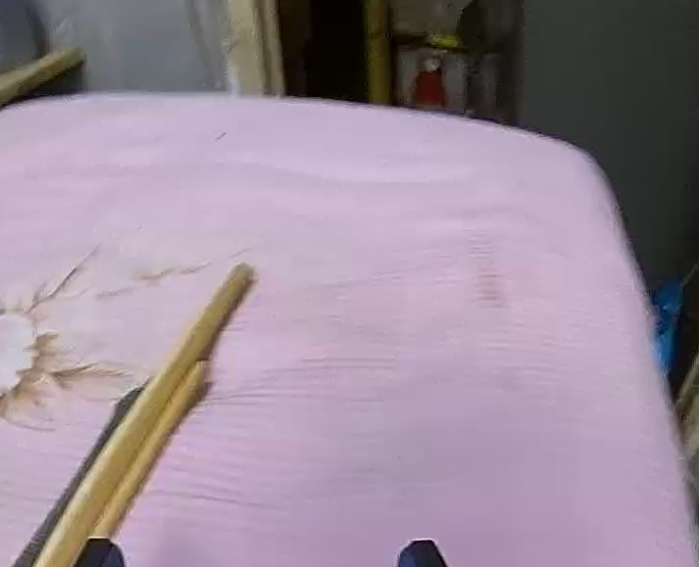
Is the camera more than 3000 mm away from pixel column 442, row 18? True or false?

False.

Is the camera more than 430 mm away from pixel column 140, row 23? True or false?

True.

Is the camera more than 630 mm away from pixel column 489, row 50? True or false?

True.

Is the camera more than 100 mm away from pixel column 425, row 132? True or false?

True.

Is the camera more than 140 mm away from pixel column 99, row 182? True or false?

True.

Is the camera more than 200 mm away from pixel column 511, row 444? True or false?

False.

